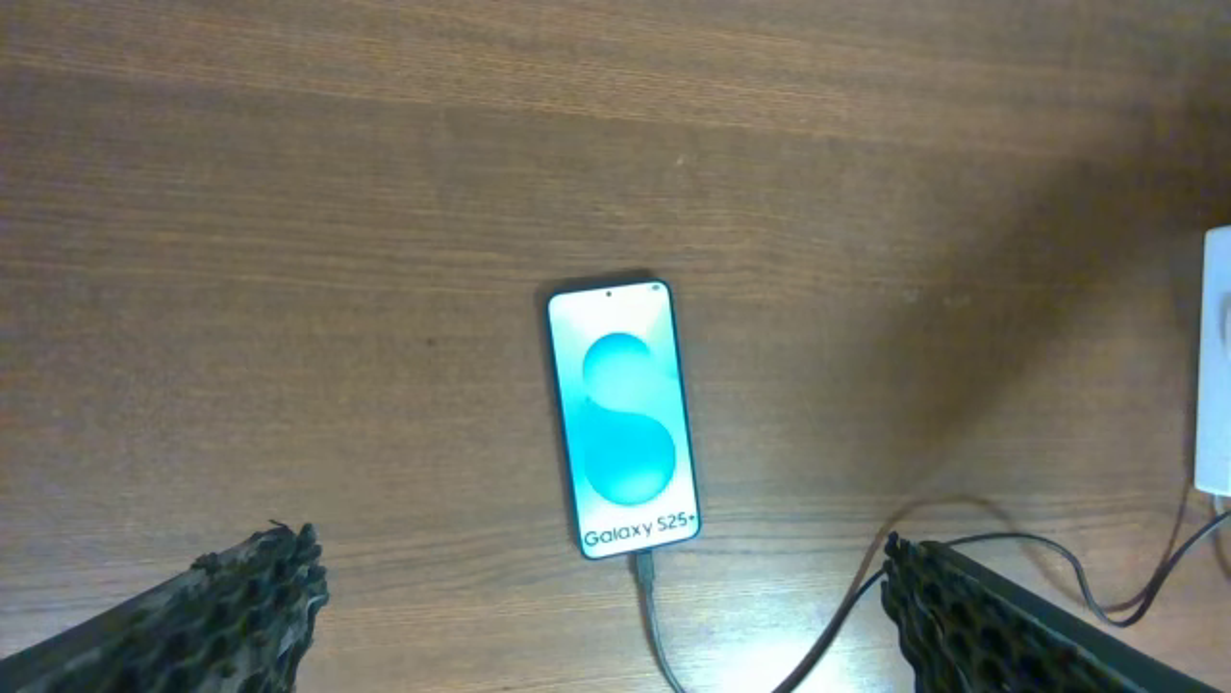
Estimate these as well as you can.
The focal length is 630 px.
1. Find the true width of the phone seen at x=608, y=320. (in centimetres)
7.4 centimetres.
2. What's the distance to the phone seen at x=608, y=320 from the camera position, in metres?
0.363 metres.
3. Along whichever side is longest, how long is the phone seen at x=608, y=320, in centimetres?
15.7 centimetres.
